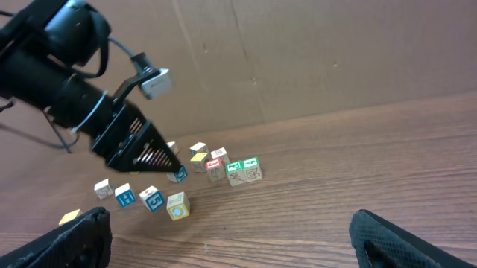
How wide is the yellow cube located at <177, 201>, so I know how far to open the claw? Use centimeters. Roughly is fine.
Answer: 4
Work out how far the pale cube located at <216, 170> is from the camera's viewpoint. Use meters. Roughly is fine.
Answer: 0.46
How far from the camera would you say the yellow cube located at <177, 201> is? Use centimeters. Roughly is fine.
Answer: 40
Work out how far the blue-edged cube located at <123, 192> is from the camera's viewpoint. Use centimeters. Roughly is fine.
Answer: 48
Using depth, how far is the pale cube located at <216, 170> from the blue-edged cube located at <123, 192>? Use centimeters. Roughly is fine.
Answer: 19
